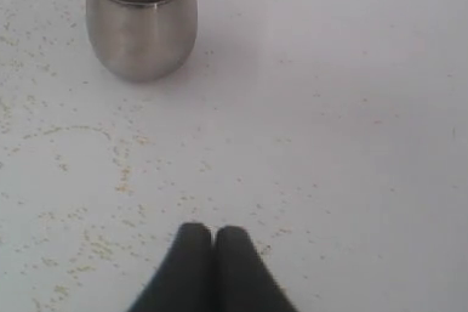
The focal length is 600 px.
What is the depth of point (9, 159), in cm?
36.8
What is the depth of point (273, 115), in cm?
40.1
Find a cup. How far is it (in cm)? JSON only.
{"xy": [140, 9], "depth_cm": 35.6}
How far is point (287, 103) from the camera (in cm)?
40.9
